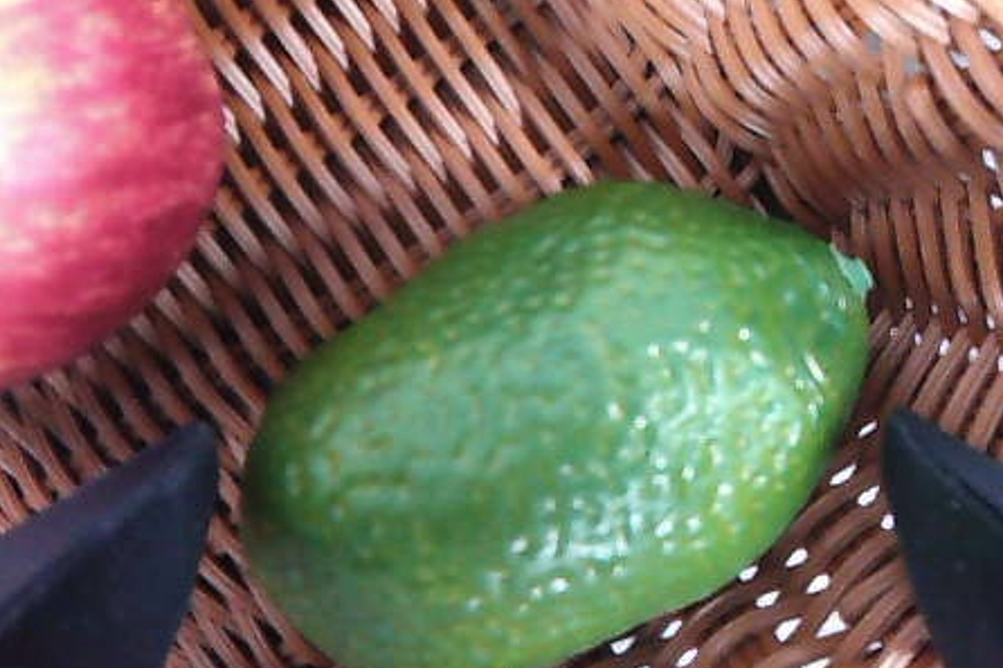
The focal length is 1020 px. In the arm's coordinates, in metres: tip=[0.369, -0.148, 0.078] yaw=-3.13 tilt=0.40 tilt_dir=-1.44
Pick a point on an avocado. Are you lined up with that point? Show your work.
Avocado: pixel (561, 426)
Spot straight below the gripper: (562, 444)
Gap right in the image ≈ 0.000 m
Gap up in the image ≈ 0.003 m
Image right, in the arm's axes = (cos(yaw), sin(yaw)) = (cos(-3.13), sin(-3.13)) = (-1.000, -0.012)
Image up, in the arm's axes = (-sin(yaw), cos(yaw)) = (0.012, -1.000)
Move = gap right × image right + gap up × image up = 0.000 × (-1.000, -0.012) + 0.003 × (0.012, -1.000) = (0.000, -0.003) m
New position = tip + move = (0.369, -0.148) + (0.000, -0.003) = (0.369, -0.151) m
Length of the move = √(0.000² + (-0.003)²) = 0.003 m
Lined up (within 0.02 m)? 0.003 < 0.02, so yes
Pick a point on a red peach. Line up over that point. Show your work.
Red peach: pixel (1, 109)
Spot straight below the gripper: (562, 444)
Gap right in the image ≈ -0.059 m
Gap up in the image ≈ 0.039 m
Image right, in the arm's axes = (cos(yaw), sin(yaw)) = (cos(-3.13), sin(-3.13)) = (-1.000, -0.012)
Image up, in the arm's axes = (-sin(yaw), cos(yaw)) = (0.012, -1.000)
Move = gap right × image right + gap up × image up = -0.059 × (-1.000, -0.012) + 0.039 × (0.012, -1.000) = (0.059, -0.038) m
New position = tip + move = (0.369, -0.148) + (0.059, -0.038) = (0.428, -0.186) m
Length of the move = √(0.059² + (-0.038)²) = 0.070 m
Lined up to begin with (within 0.02 m)? 0.070 ≥ 0.02, so no
